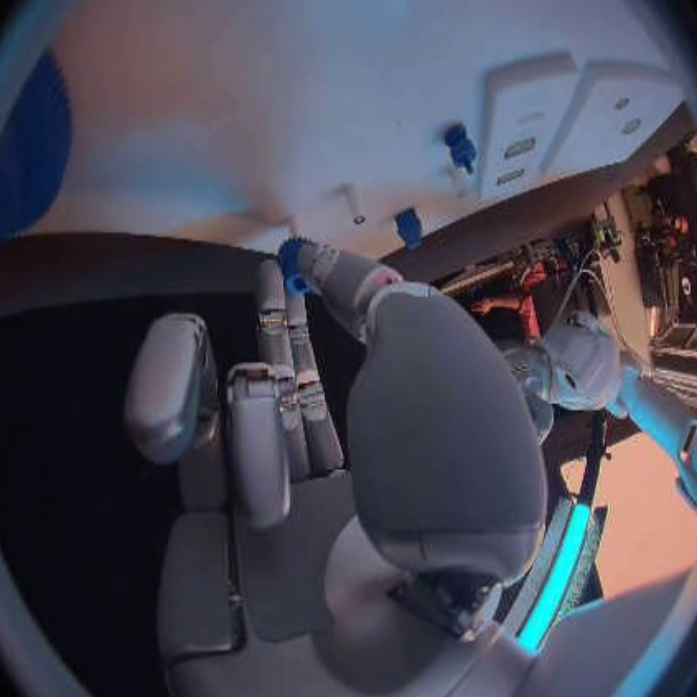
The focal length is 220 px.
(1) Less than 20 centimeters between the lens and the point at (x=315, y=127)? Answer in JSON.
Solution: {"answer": true}
